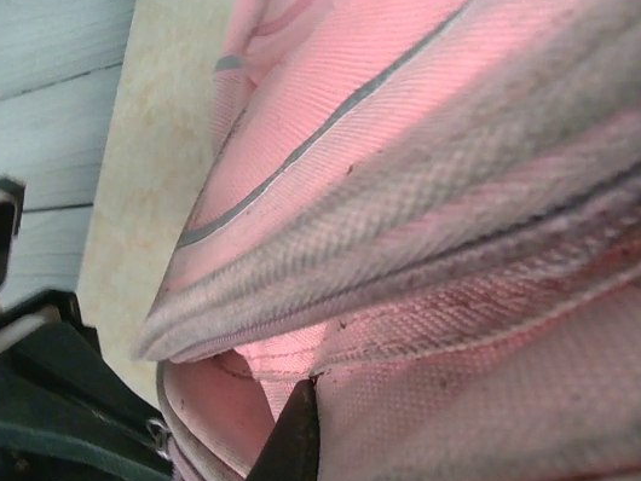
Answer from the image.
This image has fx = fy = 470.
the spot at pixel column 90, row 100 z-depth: 72 centimeters.
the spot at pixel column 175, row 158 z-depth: 50 centimeters.
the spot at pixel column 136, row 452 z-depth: 15 centimeters.
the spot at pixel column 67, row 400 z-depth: 15 centimeters.
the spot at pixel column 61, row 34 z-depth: 69 centimeters.
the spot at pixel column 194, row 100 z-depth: 49 centimeters.
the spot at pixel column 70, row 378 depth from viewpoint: 16 centimeters.
